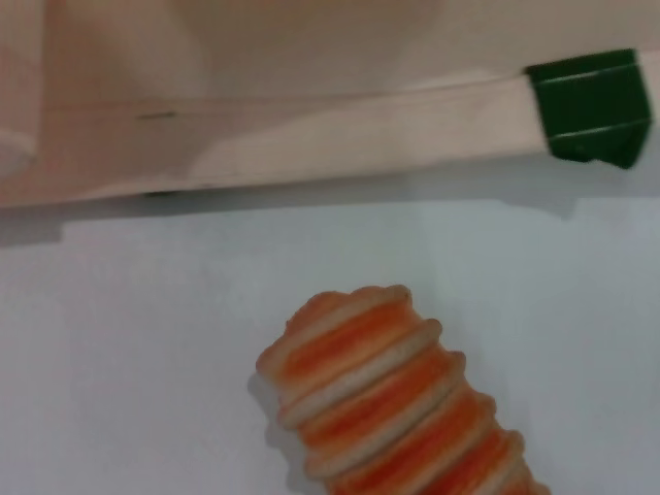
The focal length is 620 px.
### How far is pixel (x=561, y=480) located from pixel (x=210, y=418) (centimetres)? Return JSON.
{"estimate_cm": 13.2}

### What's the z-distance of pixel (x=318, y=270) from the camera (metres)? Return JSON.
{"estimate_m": 0.231}

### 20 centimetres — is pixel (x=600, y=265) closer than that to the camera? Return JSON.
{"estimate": false}

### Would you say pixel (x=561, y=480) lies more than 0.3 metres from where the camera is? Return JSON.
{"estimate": false}

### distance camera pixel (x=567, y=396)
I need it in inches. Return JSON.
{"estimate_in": 9.5}

